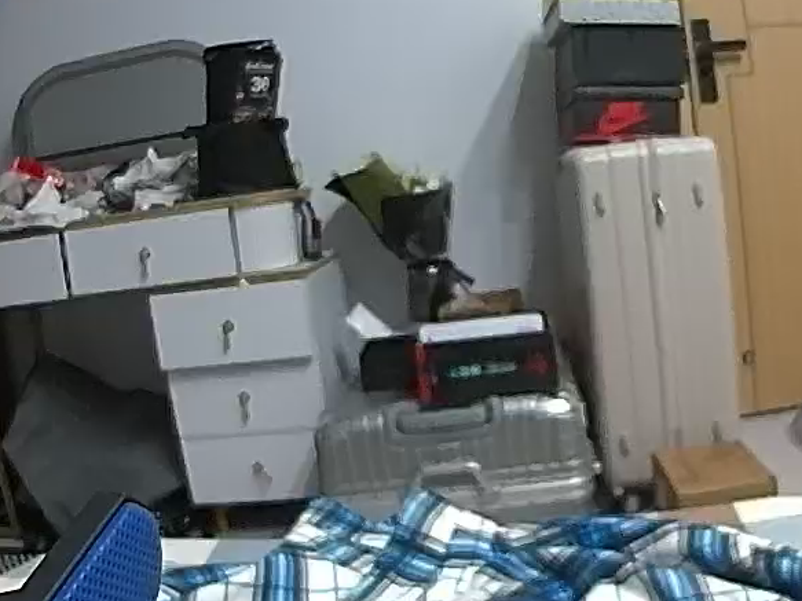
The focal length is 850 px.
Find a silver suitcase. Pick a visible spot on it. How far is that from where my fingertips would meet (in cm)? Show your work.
Where the fingertips would meet: at (524, 480), depth ≈ 12.9 cm
Silver suitcase: at (511, 455), depth ≈ 136.6 cm
Forward = object depth − fingertip depth = 136.6 − 12.9 = 123.7 cm
Right of the fingertips ≈ -1.2 cm
Down from the fingertips ≈ 30.6 cm
Total distance = √(forward² + right² + down²) = √(123.7² + (-1.2)² + 30.6²) = 127.4 cm
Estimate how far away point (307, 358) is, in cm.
160.0
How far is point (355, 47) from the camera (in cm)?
189.8
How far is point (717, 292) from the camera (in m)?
1.526
